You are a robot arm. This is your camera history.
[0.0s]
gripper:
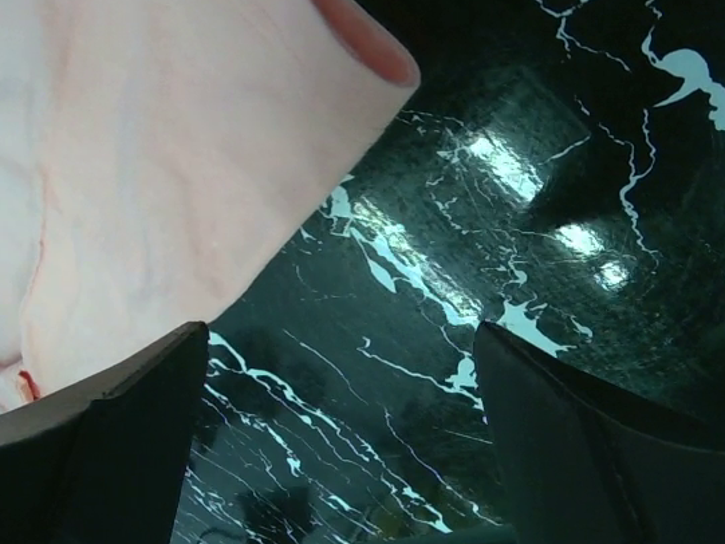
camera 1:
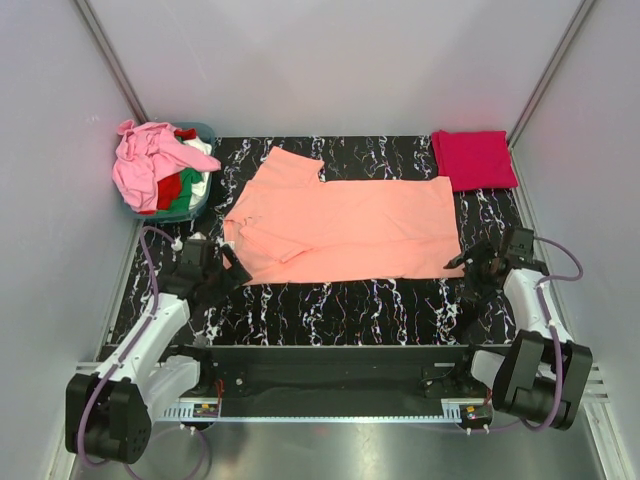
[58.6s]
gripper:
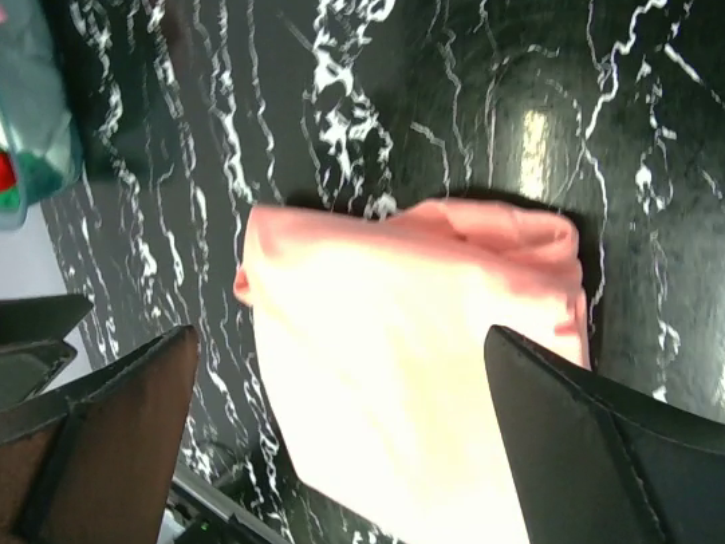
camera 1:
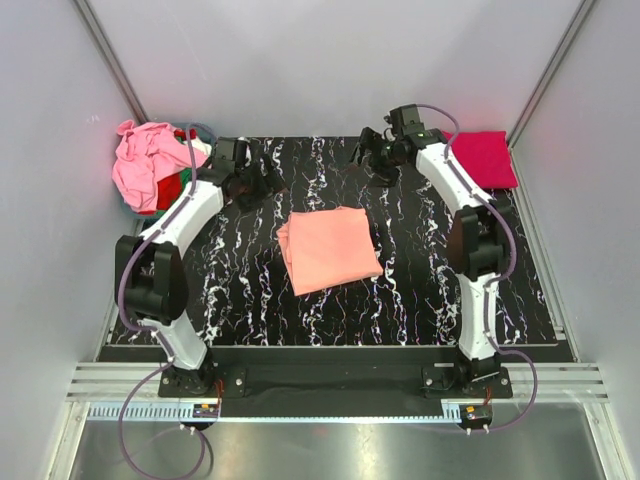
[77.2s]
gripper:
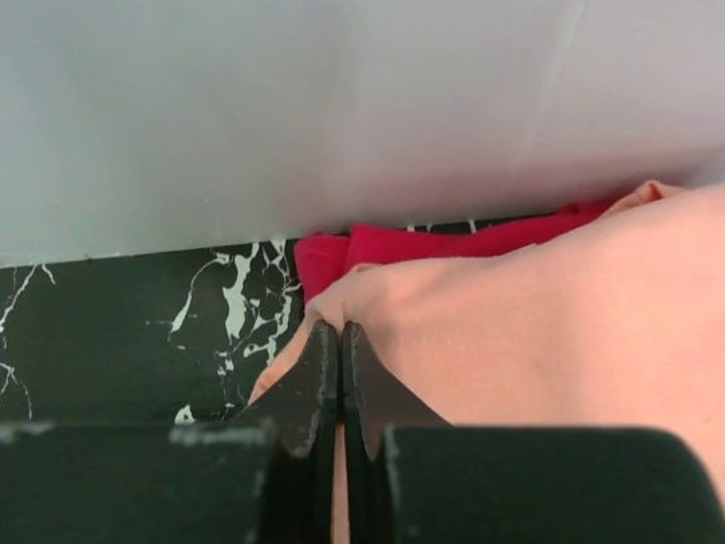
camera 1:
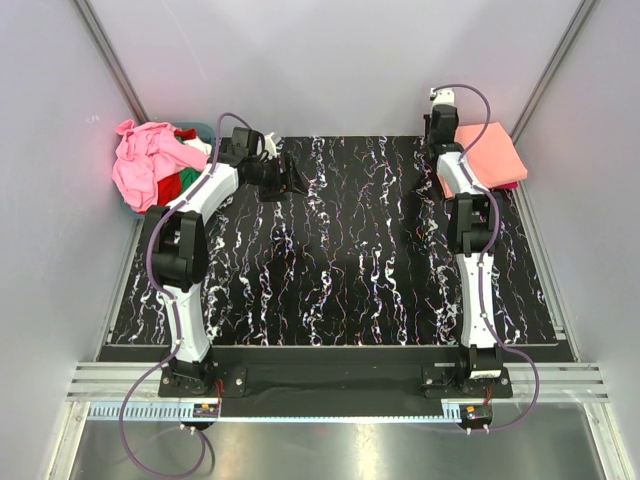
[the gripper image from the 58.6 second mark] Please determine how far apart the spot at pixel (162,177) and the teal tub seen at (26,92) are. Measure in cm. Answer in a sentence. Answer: I get 14 cm.
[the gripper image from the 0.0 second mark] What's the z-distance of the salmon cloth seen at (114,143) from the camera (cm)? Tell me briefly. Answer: About 22 cm.
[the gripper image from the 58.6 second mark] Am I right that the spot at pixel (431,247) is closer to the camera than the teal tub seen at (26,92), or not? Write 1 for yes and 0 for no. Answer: 1
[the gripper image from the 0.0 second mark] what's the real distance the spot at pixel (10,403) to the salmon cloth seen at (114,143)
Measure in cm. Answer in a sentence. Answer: It's about 44 cm.
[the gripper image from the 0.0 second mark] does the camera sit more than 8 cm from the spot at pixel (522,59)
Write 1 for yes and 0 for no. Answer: 1
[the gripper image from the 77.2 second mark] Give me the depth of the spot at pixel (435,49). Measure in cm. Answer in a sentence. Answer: The depth is 14 cm.
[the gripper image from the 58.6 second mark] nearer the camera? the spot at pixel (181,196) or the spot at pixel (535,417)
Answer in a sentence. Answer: The nearer one is the spot at pixel (535,417).
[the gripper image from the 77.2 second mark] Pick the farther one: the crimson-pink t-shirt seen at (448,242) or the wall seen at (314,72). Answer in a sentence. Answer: It's the crimson-pink t-shirt.
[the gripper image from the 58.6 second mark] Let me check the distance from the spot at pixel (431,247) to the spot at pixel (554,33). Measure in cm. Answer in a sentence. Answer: I get 11 cm.
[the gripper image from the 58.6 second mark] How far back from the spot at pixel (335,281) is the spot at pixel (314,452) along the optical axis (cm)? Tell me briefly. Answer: By about 8 cm.
